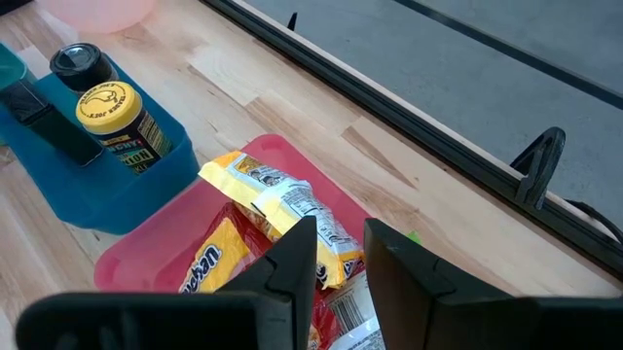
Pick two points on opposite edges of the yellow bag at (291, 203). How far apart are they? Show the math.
Real size: about 4.5 cm
Endpoints: (265, 233), (309, 184)
Size in the image = sqrt((309 - 265)^2 + (233 - 184)^2) = 66 px
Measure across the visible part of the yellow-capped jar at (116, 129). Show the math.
Real size: about 4.6 cm
Endpoints: (101, 142), (144, 109)
Size in the image = sqrt((144 - 101)^2 + (142 - 109)^2) = 54 px
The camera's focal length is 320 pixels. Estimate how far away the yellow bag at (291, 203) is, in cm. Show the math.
Depth = focal length * real size / size in the image = 320 * 4.5 / 66 = 21.8 cm
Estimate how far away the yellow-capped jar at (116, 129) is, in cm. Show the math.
Depth = focal length * real size / size in the image = 320 * 4.6 / 54 = 27.3 cm
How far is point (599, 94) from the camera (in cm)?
149.2
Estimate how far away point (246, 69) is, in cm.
42.5
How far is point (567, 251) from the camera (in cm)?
29.8
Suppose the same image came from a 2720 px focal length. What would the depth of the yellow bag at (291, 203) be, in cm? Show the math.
Depth = focal length * real size / size in the image = 2720 * 4.5 / 66 = 185.5 cm
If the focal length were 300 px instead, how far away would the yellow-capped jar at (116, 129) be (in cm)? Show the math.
Depth = focal length * real size / size in the image = 300 * 4.6 / 54 = 25.6 cm
